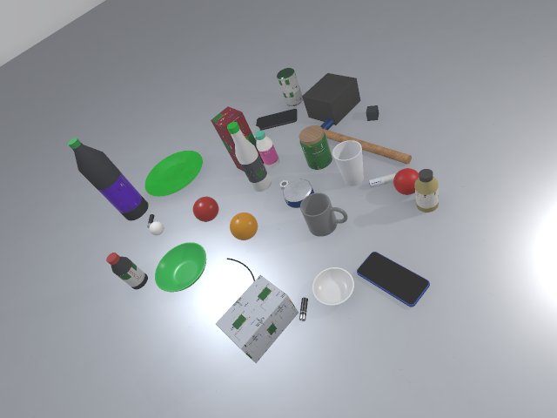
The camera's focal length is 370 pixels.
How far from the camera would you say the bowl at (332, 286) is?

Maybe 32.8 inches.

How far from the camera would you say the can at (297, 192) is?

Maybe 40.1 inches.

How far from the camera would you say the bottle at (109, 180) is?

Maybe 43.8 inches.

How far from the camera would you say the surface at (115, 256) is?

Maybe 37.4 inches.

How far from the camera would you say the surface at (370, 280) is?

Maybe 31.8 inches.

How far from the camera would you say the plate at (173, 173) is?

Maybe 52.2 inches.

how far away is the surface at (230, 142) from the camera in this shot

The depth is 43.5 inches.

